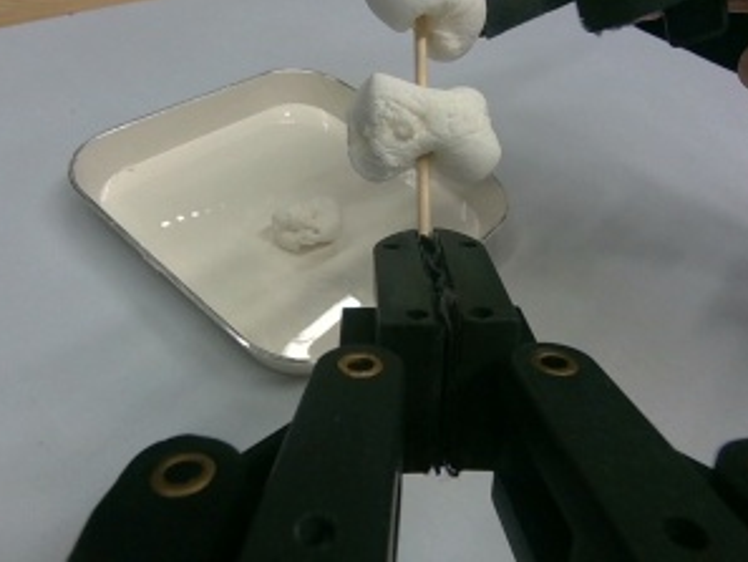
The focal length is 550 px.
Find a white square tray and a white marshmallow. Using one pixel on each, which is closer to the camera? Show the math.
White square tray: at (190, 175), depth ≈ 25.4 cm
White marshmallow: at (308, 223), depth ≈ 22.9 cm
Depths: 22.9 < 25.4
Answer: white marshmallow
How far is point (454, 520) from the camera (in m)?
0.17
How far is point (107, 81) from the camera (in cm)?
29.6
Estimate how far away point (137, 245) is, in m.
0.20
